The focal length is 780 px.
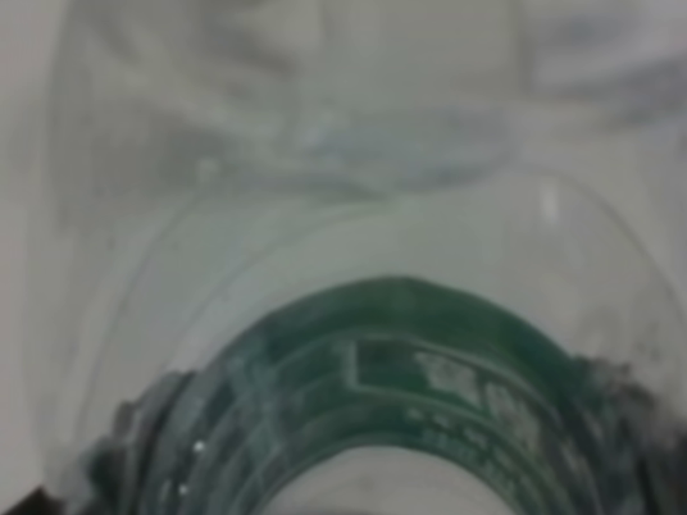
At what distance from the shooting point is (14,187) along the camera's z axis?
0.222m

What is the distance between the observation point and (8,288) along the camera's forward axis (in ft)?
0.631

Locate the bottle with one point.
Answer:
[390, 253]

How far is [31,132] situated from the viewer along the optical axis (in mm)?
244

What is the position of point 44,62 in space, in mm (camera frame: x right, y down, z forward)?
(-105, -69, 271)

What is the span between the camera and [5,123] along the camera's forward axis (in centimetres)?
24.5

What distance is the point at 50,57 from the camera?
273mm

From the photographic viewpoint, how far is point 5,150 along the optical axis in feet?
0.768

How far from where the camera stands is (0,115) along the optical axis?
24.7cm

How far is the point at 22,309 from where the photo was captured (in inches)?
7.41
